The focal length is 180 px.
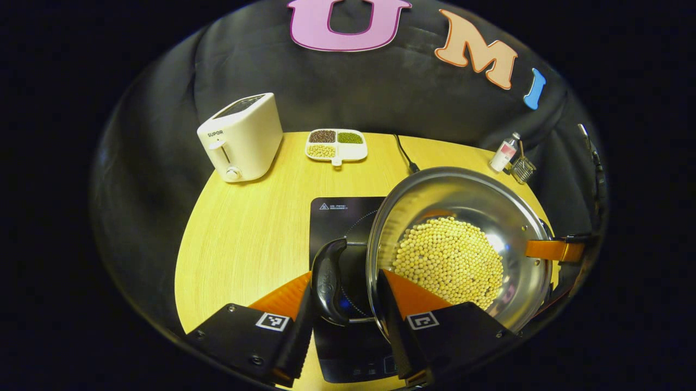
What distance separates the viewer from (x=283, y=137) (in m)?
0.467

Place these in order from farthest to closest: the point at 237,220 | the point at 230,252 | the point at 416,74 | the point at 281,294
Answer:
the point at 416,74
the point at 237,220
the point at 230,252
the point at 281,294

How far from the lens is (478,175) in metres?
0.189

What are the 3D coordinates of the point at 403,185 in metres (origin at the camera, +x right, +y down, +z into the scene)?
(0.056, -0.016, 0.169)

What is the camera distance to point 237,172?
305 mm

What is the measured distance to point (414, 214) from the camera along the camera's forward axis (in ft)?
0.676

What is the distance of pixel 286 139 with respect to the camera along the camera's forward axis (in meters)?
0.460

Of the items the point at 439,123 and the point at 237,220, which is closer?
the point at 237,220

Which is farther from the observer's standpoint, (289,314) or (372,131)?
(372,131)

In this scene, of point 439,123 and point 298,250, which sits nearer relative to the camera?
point 298,250

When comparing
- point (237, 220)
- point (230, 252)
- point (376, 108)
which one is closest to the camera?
point (230, 252)

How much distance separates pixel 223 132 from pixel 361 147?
1.087ft

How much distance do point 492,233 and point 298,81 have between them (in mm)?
571

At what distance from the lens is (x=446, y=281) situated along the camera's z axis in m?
0.162

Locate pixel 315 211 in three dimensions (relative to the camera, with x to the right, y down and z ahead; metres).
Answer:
(-0.050, 0.020, 0.253)

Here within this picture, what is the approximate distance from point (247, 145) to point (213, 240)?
8.34 inches

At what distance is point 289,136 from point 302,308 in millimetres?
514

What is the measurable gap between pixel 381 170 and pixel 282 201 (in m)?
0.237

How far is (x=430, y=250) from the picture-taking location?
0.188 metres

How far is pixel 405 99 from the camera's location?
0.406 m

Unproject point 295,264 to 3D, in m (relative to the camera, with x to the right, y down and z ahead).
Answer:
(-0.081, 0.113, 0.239)

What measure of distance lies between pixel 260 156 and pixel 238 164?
52 millimetres

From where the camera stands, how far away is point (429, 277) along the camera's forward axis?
0.553ft
